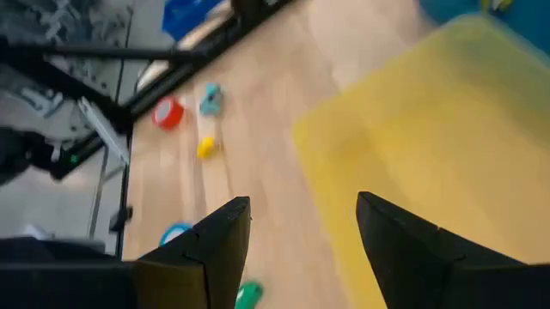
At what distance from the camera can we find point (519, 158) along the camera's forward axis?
0.222m

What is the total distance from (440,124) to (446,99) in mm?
28

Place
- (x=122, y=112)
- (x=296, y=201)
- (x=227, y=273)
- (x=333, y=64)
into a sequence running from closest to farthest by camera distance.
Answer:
(x=227, y=273), (x=296, y=201), (x=333, y=64), (x=122, y=112)

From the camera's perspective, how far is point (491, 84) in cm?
24.3

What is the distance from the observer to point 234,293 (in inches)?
3.22

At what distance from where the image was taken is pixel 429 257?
0.205ft

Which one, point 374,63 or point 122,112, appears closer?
point 374,63

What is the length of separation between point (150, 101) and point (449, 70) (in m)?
0.544

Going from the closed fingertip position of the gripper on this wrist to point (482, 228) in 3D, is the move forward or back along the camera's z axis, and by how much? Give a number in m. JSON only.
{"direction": "forward", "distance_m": 0.106}

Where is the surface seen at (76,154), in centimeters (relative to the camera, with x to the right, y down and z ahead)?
(-49.6, -0.2, 68.0)

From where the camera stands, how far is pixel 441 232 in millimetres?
70

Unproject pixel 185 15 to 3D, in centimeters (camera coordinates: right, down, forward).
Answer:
(-65.0, -100.5, 196.3)

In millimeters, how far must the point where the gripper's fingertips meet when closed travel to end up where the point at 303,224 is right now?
200

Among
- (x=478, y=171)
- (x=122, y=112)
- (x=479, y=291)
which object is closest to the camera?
(x=479, y=291)

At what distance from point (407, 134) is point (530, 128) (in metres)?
0.093

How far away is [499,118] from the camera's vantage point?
9.48 inches

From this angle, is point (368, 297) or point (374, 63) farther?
point (374, 63)

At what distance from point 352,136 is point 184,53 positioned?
1.267ft

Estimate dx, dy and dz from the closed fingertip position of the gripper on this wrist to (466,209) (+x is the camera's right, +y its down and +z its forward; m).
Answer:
(0.146, 0.026, 0.118)

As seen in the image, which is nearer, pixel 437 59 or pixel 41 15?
pixel 437 59

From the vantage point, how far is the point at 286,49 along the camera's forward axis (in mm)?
446

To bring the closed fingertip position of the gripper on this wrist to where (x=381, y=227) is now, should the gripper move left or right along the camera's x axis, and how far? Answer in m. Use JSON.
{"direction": "right", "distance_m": 0.022}

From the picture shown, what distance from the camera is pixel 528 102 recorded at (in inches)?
8.26

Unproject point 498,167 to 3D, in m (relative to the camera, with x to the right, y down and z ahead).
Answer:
(0.183, 0.010, 0.227)

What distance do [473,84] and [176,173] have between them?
0.417m

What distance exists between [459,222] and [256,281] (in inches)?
8.06

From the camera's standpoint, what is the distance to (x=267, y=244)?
1.026 ft
